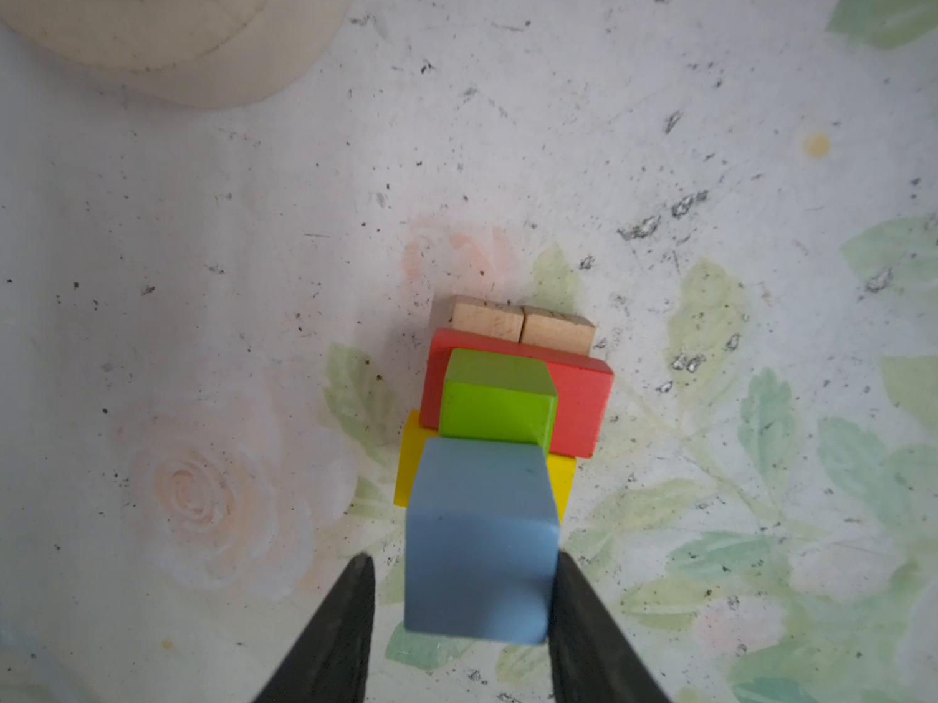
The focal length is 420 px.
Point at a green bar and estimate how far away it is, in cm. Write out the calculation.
Position in the image: (497, 403)
Opposite edges: (442, 391), (557, 407)
Size in the image = √((557 − 442)² + (407 − 391)²) = 116 px
True size ≈ 3.0 cm
Distance = focal length × true size ÷ size in the image = 420 × 3.0 ÷ 116 = 10.9 cm
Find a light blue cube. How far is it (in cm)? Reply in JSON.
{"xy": [480, 597], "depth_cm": 8.5}
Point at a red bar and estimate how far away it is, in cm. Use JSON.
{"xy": [581, 403], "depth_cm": 13.7}
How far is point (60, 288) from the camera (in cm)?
17.2
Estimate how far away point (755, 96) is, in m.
0.139
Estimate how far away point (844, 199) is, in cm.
14.5
